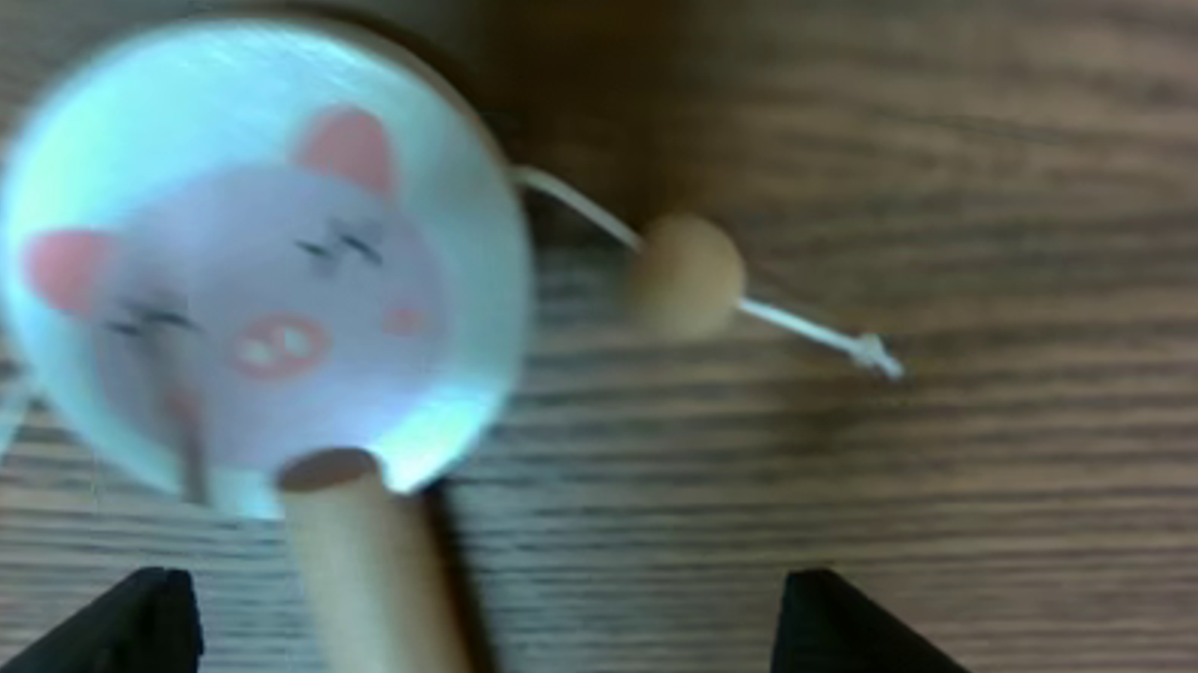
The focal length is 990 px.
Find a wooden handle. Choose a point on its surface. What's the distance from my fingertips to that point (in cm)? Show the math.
Where the fingertips would meet: pixel (468, 629), depth ~ 9.5 cm
Wooden handle: pixel (362, 544), depth ~ 10.0 cm
Ahead = object depth - fingertip depth = 10.0 - 9.5 = 0.5 cm
Right of the fingertips ~ -1.1 cm
Down from the fingertips ~ -0.7 cm
Straight-line distance = sqrt(ahead**2 + right**2 + down**2) = sqrt(0.5**2 + (-1.1)**2 + (-0.7)**2) = 1.4 cm
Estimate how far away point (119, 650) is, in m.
0.077
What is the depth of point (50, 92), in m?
0.093
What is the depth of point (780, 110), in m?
0.095
